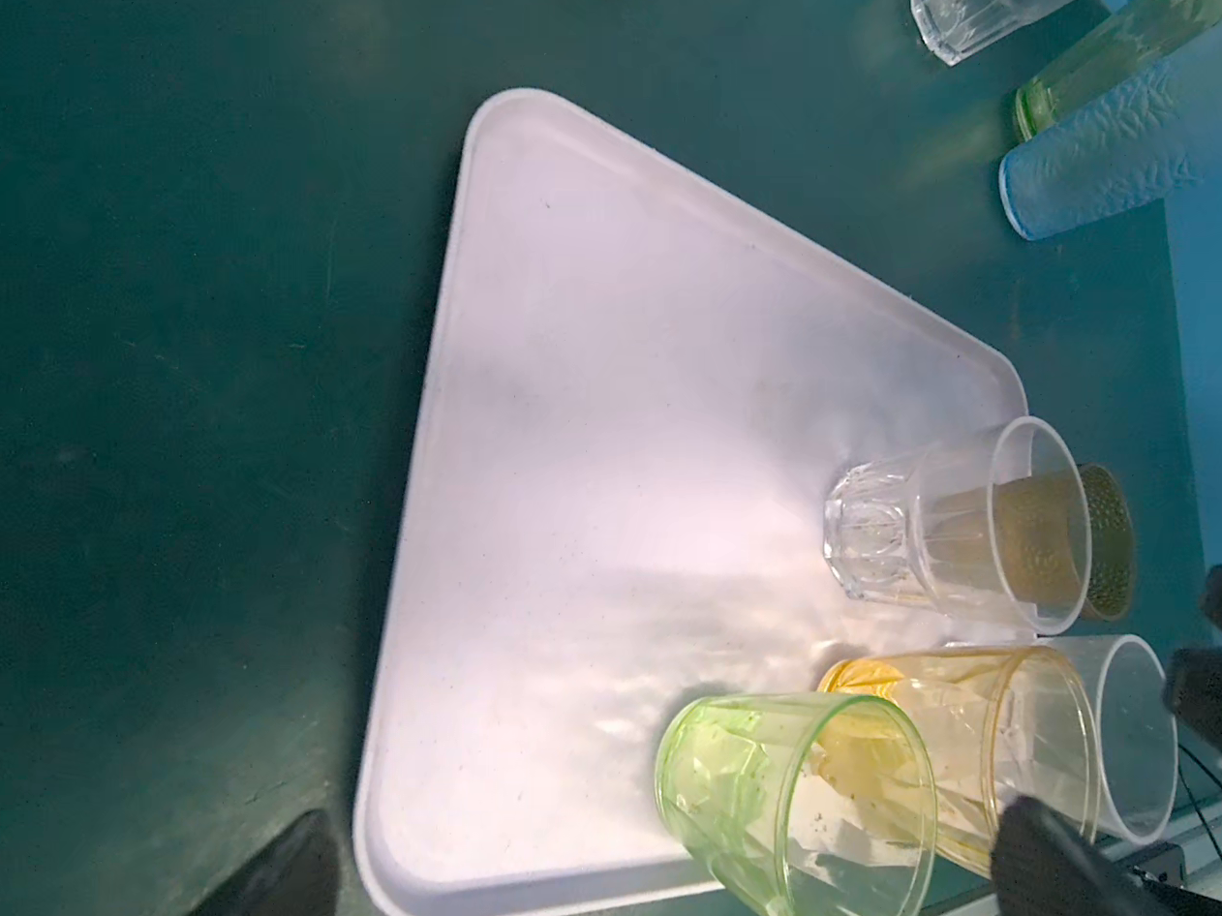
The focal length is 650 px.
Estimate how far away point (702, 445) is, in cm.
27.6
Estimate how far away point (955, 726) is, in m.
0.239
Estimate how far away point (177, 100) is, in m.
0.184
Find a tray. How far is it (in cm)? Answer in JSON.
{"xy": [669, 365], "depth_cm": 27.1}
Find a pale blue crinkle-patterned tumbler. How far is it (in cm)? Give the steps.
Pixel: (1185, 123)
Edges: (1110, 90), (1169, 193)
Apparent size = √((1169 - 1110)² + (193 - 90)²) = 119 px
Real size ≈ 7.0 cm
Depth = focal length × real size / apparent size = 650 × 7.0 / 119 = 38.2 cm
